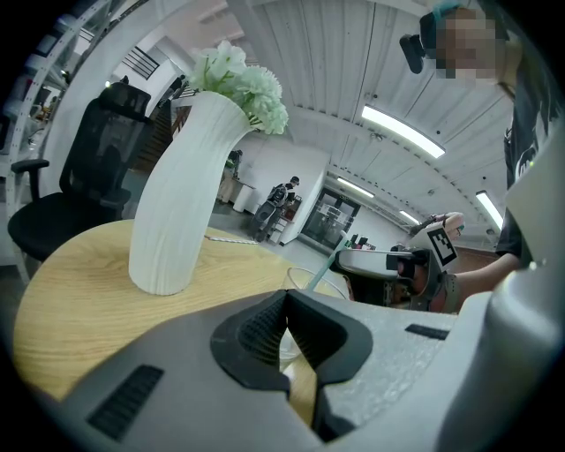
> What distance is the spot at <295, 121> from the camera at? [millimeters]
2606mm or so.
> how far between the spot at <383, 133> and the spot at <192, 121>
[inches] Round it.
Around 114in.
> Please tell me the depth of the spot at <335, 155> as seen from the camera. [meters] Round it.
It's roughly 3.33m from the lens.
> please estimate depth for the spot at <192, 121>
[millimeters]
It's roughly 99mm from the lens.
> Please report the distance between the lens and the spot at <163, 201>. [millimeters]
The spot at <163, 201> sits about 103mm away.
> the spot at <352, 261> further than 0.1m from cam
yes
